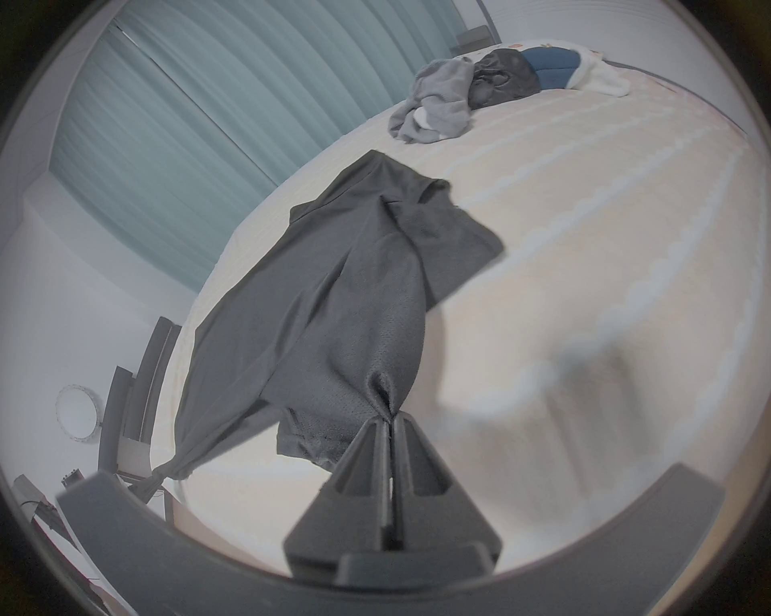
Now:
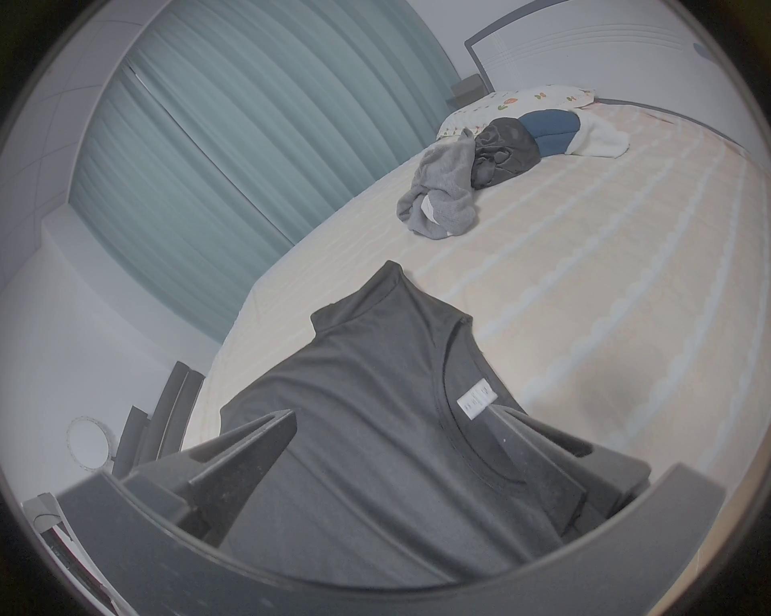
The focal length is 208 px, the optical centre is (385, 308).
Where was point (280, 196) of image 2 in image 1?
[268, 135]
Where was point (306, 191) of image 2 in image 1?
[295, 130]
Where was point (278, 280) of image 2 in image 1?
[261, 215]
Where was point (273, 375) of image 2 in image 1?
[245, 287]
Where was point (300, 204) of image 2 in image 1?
[288, 144]
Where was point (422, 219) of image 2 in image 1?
[414, 126]
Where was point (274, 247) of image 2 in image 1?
[259, 190]
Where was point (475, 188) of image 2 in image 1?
[471, 105]
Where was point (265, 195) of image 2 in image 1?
[251, 135]
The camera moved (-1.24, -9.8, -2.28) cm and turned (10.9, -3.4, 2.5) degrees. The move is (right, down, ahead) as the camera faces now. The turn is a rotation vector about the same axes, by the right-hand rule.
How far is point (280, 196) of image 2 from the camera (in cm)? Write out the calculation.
Match in image 1: (268, 135)
Lens distortion: too large to triangulate
Depth by eye ≈ 127.6 cm
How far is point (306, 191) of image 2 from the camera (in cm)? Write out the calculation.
Match in image 1: (295, 130)
Lens distortion: too large to triangulate
Depth by eye ≈ 128.4 cm
